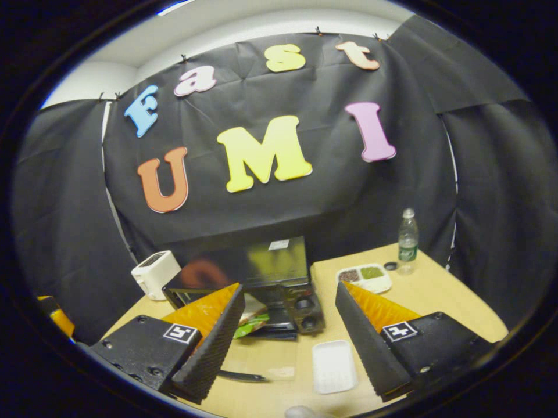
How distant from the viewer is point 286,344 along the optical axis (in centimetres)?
31.0

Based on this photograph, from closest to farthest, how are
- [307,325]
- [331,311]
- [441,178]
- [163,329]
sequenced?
[163,329] → [307,325] → [331,311] → [441,178]

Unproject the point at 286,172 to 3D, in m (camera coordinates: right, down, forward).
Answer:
(0.027, -0.161, 0.706)

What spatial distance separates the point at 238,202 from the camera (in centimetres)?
74.3

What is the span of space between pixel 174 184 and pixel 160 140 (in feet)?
0.896

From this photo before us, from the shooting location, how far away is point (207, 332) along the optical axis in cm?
7.4

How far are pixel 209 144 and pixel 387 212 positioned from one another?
0.820 m

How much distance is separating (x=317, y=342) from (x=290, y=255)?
0.244 metres

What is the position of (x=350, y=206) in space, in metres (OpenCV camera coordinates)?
(0.281, -0.010, 0.695)

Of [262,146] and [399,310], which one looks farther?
[262,146]

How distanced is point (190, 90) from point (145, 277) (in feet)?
3.159

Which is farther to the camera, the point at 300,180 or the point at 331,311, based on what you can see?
the point at 300,180

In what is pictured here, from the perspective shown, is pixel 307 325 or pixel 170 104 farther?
pixel 170 104

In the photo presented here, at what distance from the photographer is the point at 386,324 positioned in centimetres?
7.1

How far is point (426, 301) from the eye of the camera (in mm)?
290

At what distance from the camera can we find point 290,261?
37.2 centimetres

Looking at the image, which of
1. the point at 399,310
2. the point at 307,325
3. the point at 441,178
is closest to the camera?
the point at 399,310

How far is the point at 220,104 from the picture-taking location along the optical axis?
67.3cm

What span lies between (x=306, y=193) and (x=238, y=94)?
58.6 centimetres

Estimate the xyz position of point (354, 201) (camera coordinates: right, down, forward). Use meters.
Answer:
(0.294, -0.036, 0.688)

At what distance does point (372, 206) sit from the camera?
689mm

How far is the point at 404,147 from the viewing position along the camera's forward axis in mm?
626

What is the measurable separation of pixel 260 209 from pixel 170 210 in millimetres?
427
